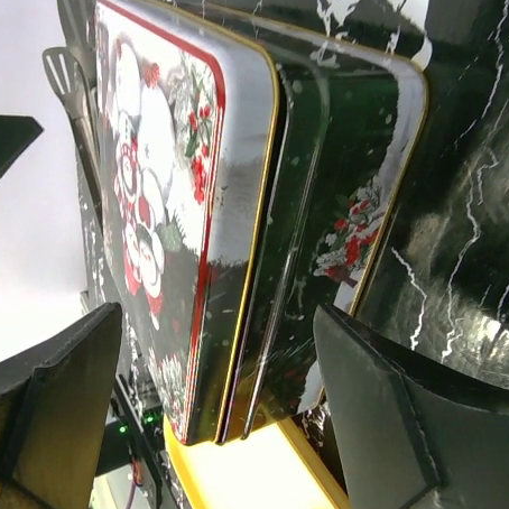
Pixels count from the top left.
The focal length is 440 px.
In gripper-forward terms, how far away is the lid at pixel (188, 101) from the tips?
3.6 cm or so.

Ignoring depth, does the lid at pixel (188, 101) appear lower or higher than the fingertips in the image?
The lid at pixel (188, 101) is higher in the image.

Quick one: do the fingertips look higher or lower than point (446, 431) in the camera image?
In the camera image, the fingertips appear higher than point (446, 431).

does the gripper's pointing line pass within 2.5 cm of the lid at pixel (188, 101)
No

